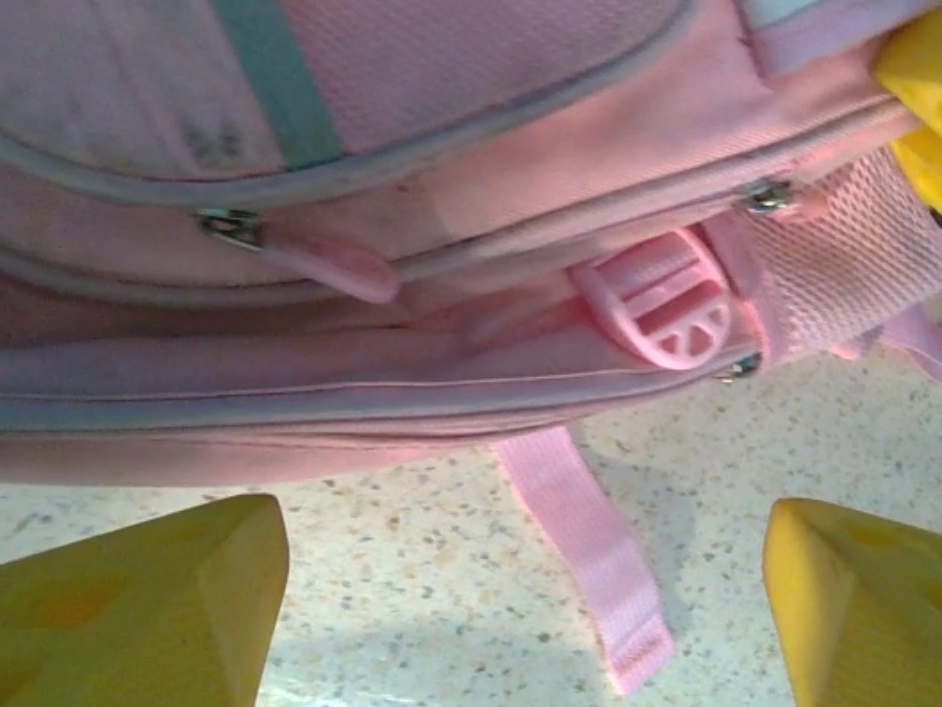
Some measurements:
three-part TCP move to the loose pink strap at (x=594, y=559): Right: 1 in, down: 5 in, forward: 4 in.
